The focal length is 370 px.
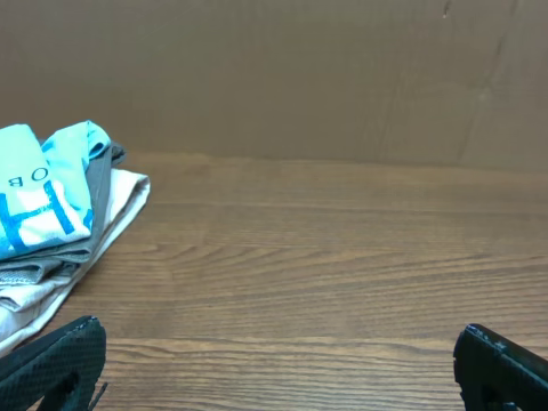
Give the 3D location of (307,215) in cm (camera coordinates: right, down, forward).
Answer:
(4.3, 1.2, 46.6)

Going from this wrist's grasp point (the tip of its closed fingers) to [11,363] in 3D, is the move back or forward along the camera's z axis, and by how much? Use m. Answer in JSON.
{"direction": "back", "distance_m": 0.028}

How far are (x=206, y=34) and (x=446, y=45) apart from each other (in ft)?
1.13

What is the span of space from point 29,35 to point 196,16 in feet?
0.75

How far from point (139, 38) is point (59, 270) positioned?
348 mm

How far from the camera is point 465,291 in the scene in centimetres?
36.1

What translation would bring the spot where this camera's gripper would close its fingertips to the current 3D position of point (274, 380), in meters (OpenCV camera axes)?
(-0.001, 0.092, 0.171)

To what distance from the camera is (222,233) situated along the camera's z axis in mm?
419

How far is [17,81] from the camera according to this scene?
0.54 metres

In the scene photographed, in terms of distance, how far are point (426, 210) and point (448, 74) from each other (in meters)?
0.22

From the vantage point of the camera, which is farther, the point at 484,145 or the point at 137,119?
the point at 484,145

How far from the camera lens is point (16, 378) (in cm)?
6.6

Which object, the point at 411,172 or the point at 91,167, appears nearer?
the point at 91,167

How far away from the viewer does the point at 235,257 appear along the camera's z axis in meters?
0.38

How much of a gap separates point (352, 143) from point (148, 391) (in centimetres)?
47.3

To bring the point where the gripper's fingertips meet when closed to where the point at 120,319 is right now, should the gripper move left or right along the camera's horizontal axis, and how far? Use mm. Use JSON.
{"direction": "left", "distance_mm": 127}

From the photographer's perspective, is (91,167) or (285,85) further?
(285,85)

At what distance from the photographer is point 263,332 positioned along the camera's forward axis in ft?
0.99

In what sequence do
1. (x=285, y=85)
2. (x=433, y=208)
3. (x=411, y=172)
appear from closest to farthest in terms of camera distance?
1. (x=433, y=208)
2. (x=285, y=85)
3. (x=411, y=172)

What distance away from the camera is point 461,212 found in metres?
0.50

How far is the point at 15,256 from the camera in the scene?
0.927ft

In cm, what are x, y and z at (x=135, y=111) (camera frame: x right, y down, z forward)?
(-21.0, -14.3, 56.6)

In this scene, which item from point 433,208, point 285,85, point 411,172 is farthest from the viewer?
point 411,172

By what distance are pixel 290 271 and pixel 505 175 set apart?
463 millimetres

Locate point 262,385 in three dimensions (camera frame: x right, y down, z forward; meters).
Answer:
(-0.008, 0.128, 0.263)

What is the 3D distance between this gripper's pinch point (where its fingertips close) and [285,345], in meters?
0.21

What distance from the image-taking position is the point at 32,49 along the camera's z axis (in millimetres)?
515
